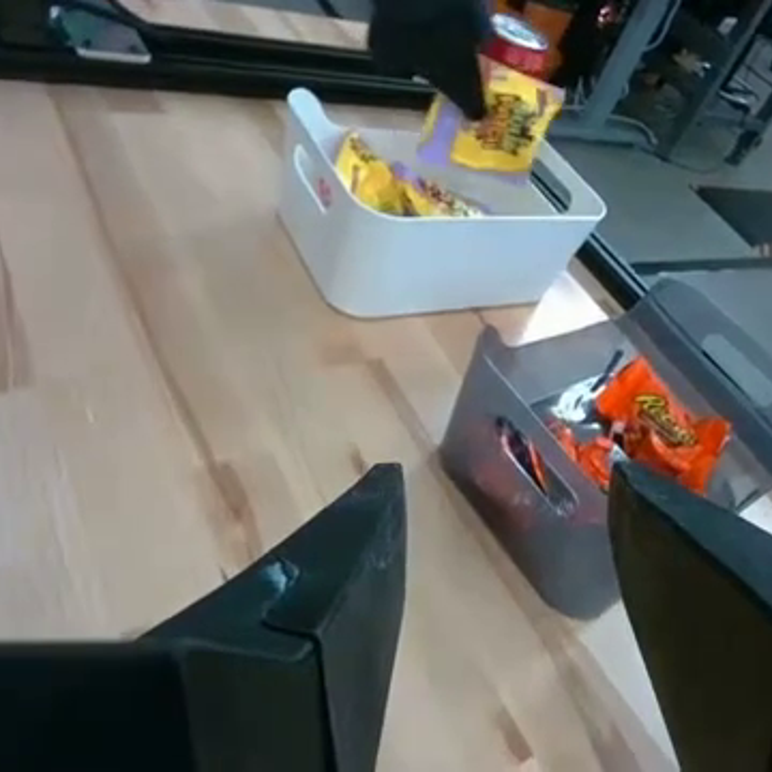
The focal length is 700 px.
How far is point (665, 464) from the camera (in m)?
0.391
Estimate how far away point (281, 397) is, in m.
0.369
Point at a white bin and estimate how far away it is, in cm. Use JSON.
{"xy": [393, 266], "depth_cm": 40.5}
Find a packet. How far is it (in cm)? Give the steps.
Position in the image: (494, 142)
Edge pixels: (471, 167), (510, 69)
Size in pixels = √((510 − 471)² + (167 − 69)²) = 105 px
Actual size ≈ 6.6 cm
Distance from the camera = focal length × actual size / size in pixels = 700 × 6.6 / 105 = 44.0 cm
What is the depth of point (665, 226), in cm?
269.9
